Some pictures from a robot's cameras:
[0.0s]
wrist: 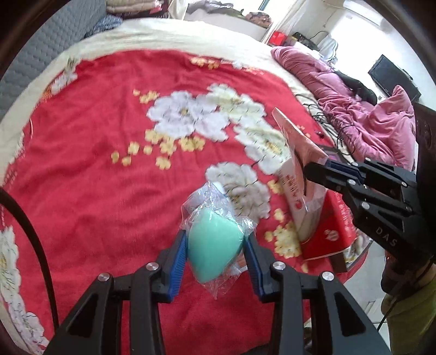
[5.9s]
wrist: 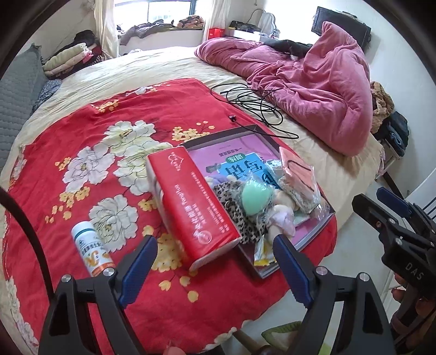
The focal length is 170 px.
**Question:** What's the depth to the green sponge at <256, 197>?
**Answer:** Roughly 23.8 cm

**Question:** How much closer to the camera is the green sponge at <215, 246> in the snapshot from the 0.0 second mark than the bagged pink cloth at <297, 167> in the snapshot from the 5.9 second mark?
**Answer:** 18.4 cm

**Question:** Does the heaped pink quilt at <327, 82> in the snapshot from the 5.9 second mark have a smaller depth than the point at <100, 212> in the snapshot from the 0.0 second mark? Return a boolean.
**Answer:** False

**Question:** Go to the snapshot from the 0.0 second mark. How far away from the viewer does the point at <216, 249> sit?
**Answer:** Roughly 10.1 cm

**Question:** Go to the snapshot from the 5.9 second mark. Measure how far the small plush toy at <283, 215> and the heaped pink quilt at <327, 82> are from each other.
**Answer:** Roughly 52.1 cm

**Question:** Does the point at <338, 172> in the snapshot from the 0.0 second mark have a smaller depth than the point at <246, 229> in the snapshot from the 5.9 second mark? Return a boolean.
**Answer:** True

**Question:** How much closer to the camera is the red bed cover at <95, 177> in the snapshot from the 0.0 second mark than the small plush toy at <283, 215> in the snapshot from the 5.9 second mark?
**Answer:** 5.1 cm

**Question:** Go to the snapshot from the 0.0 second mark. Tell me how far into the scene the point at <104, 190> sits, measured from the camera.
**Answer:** Roughly 18.5 cm

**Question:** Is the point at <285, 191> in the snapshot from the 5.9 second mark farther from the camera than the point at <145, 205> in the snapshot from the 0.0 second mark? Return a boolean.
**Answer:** True

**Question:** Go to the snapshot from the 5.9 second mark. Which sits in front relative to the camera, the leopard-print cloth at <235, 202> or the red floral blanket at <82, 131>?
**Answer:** The leopard-print cloth

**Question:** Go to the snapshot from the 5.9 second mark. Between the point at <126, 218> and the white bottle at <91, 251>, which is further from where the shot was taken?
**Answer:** The point at <126, 218>

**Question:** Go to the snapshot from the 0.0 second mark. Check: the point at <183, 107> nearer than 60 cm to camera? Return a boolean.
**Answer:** True

